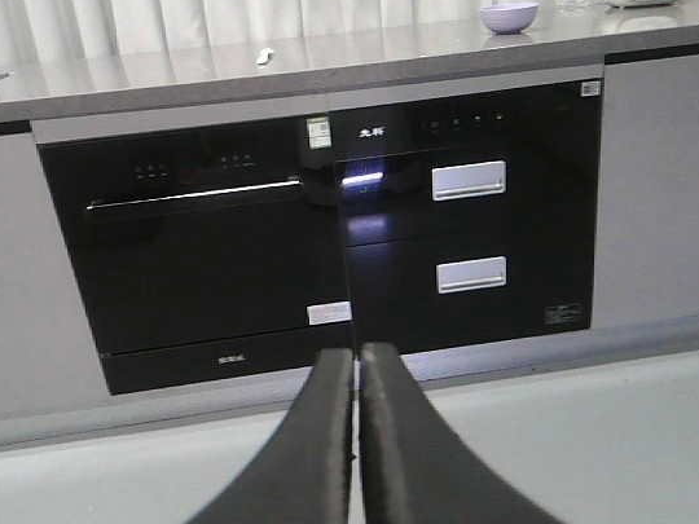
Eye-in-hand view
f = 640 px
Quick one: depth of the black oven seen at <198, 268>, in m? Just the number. 1.42
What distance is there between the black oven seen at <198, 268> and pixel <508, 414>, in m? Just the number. 0.78
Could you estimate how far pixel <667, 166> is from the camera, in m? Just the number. 1.43
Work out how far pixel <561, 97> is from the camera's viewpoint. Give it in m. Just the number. 1.35
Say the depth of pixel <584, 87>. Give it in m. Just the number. 1.34
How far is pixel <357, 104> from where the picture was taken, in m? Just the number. 1.30
